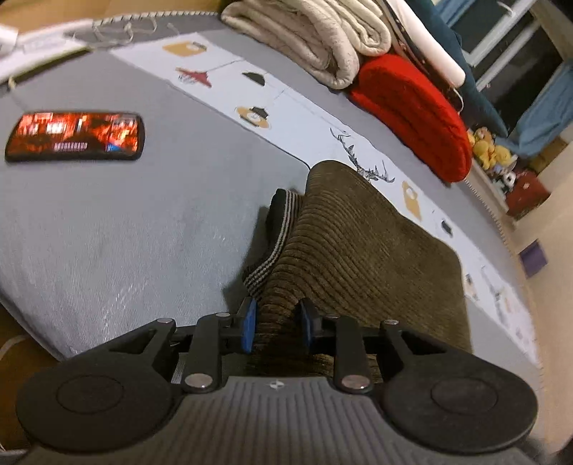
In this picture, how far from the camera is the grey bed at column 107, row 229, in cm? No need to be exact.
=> Looks like 19 cm.
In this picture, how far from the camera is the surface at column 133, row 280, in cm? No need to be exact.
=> Looks like 18 cm.
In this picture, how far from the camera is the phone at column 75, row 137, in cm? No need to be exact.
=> Looks like 20 cm.
